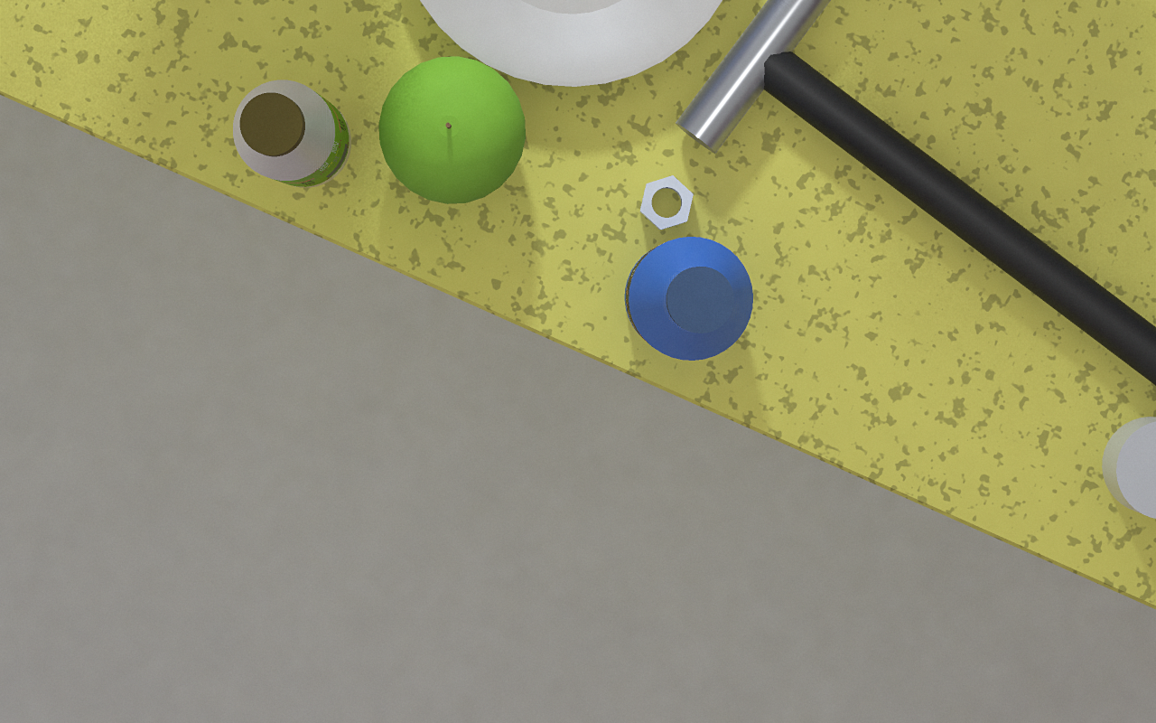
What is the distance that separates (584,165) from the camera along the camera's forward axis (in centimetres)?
135.6

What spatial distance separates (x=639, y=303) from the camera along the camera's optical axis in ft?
3.960

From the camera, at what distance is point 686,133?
1351mm

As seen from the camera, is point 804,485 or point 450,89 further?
point 804,485

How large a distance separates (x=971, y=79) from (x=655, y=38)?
0.173 meters

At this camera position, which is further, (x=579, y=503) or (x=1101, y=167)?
(x=579, y=503)

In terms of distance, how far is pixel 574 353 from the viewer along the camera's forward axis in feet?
6.540

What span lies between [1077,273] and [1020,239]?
0.119 feet

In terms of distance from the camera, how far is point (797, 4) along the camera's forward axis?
1327 millimetres

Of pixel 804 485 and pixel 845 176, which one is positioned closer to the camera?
pixel 845 176

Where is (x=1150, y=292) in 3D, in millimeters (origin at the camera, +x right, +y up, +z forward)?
(308, 37, 1358)

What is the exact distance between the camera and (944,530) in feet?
6.553

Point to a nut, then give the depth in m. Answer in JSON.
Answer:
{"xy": [672, 185], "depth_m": 1.342}

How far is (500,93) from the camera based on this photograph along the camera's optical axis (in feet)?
4.256

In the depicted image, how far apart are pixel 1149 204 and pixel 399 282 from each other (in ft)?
2.553

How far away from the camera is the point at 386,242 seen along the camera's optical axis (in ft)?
4.452

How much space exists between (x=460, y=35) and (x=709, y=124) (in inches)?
5.50

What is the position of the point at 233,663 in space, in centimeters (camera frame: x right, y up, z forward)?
(-27.4, -24.0, 200.1)
